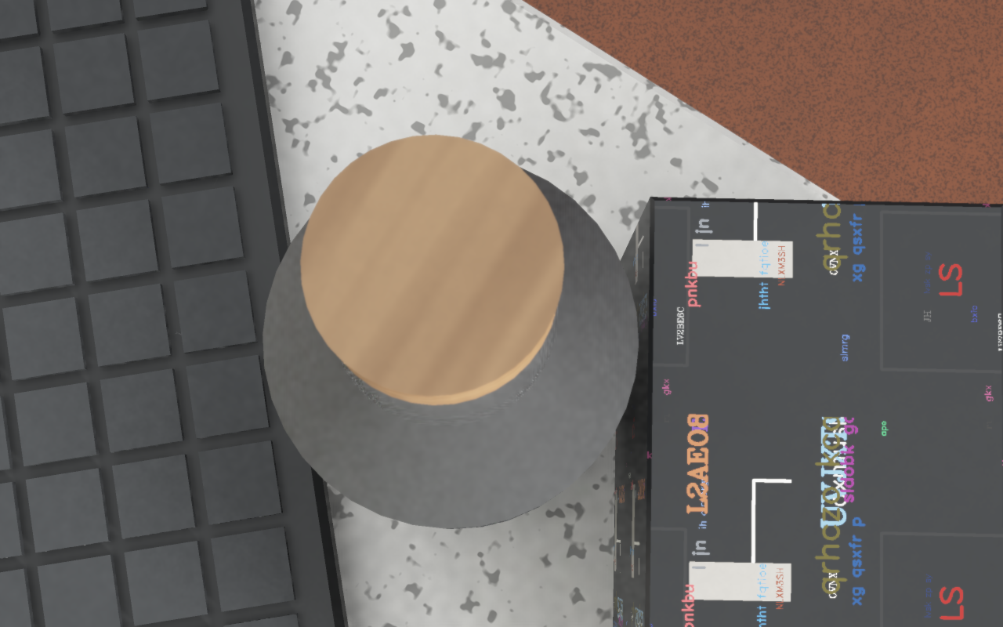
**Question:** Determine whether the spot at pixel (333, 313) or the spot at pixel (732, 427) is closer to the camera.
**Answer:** The spot at pixel (333, 313)

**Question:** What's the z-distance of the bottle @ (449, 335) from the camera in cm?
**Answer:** 22.9 cm

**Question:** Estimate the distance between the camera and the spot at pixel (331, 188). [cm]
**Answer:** 23.1 cm

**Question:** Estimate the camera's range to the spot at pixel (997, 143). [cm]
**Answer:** 120.0 cm

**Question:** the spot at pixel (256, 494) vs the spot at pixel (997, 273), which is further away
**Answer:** The spot at pixel (256, 494)

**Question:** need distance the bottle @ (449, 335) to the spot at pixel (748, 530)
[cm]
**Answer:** 14.3 cm

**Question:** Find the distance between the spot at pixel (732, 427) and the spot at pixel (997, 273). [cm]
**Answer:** 5.5 cm

